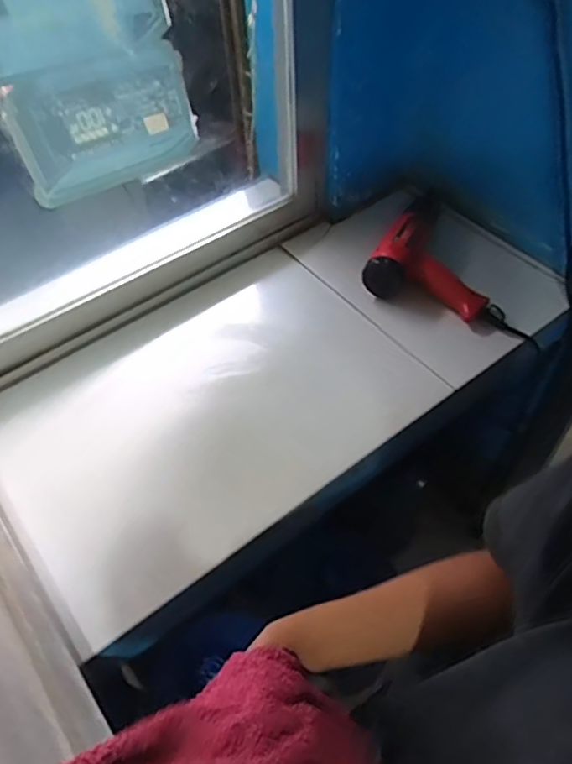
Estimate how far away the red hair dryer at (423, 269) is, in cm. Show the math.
Endpoints: (418, 196), (503, 330)
Physical size ≈ 26.2 cm
Size in pixels = √((503 − 418)² + (330 − 196)²) = 159 px
Focal length ≈ 590 px
Distance from the camera = focal length × physical size ÷ size in pixels = 590 × 26.2 ÷ 159 = 97.2 cm
